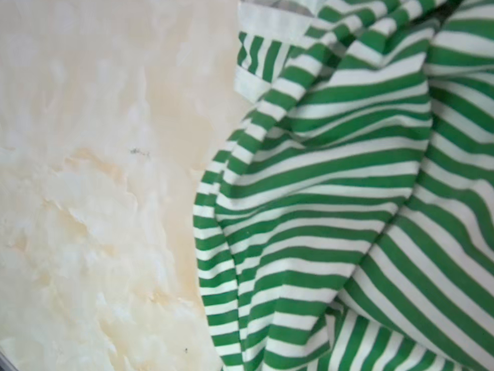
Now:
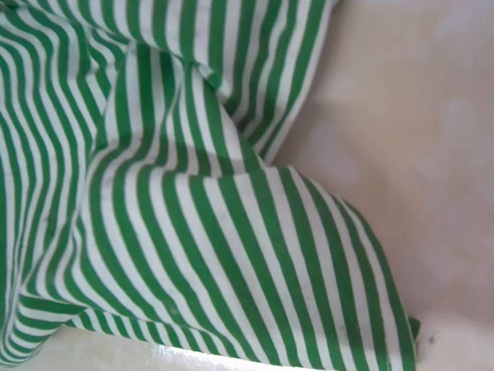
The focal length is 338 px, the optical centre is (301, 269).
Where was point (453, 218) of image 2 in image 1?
out of view
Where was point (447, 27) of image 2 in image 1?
out of view
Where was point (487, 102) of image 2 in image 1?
out of view
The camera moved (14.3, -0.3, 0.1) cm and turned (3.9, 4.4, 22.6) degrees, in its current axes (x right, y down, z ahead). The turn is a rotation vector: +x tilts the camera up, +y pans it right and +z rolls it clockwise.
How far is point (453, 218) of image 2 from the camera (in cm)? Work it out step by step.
Same point in image 1: out of view, so can't triangulate
Depth by eye ~ 12.9 cm
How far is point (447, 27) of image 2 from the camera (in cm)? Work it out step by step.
Same point in image 1: out of view, so can't triangulate
Depth by eye ~ 11.8 cm
